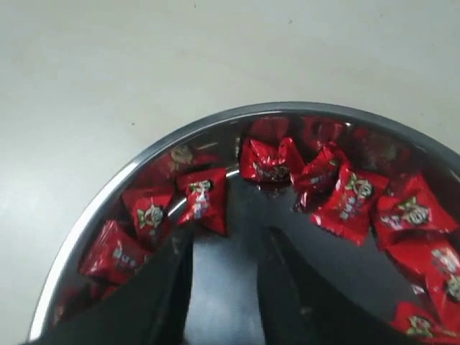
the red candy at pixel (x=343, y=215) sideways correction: Right by 0.063 m
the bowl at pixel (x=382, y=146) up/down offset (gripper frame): Up by 0.010 m
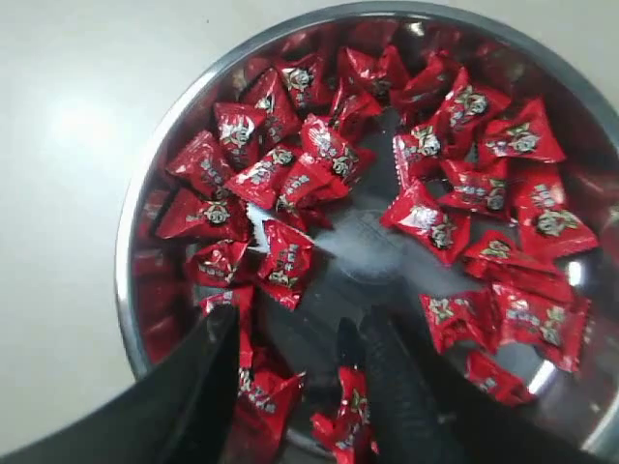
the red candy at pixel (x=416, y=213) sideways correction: Right by 0.052 m
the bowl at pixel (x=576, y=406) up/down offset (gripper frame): Down by 0.062 m
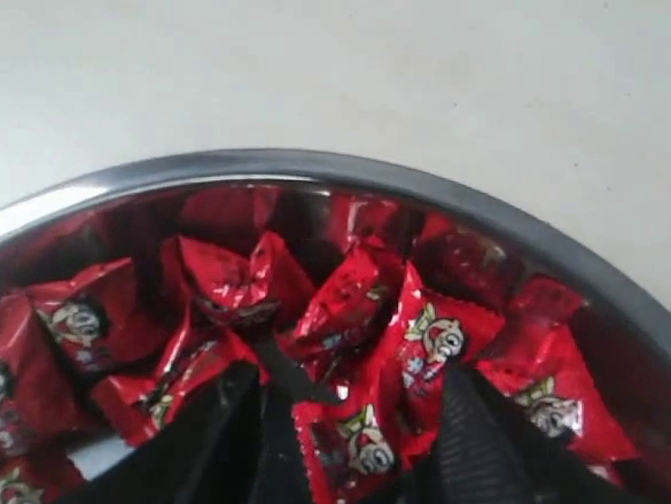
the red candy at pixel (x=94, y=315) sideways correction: Left by 0.059 m
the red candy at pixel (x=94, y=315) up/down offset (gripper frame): Up by 0.013 m
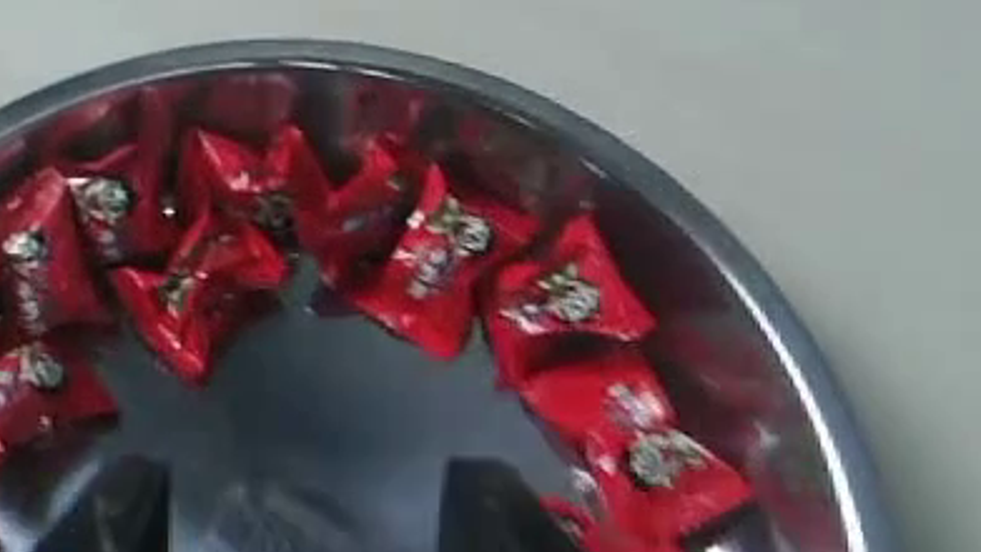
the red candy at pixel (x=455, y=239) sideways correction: Right by 0.035 m
